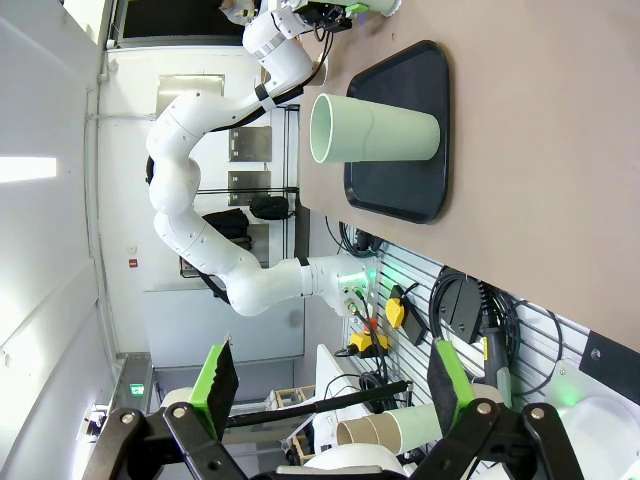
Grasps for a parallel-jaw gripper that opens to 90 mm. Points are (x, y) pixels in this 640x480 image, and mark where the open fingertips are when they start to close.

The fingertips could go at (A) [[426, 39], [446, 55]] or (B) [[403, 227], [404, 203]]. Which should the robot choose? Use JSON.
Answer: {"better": "B", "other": "finger_hits_object"}

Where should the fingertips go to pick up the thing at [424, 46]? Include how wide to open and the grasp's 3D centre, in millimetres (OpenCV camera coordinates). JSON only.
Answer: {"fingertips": [[429, 65], [442, 27]], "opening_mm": 60, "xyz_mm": [158, -279, 430]}

